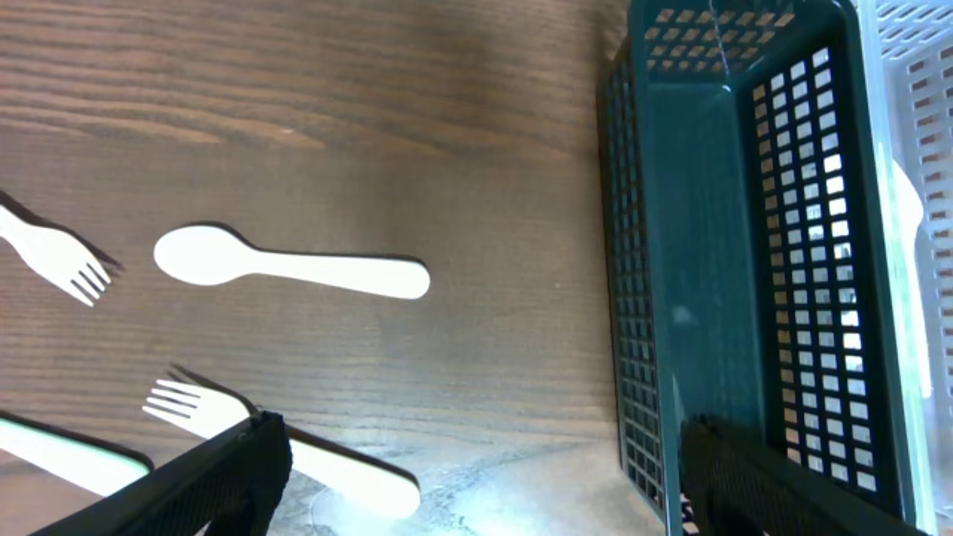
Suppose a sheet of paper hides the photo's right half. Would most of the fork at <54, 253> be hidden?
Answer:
no
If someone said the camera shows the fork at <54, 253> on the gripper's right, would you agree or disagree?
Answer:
disagree
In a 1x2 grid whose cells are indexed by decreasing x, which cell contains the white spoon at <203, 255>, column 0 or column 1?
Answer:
column 1
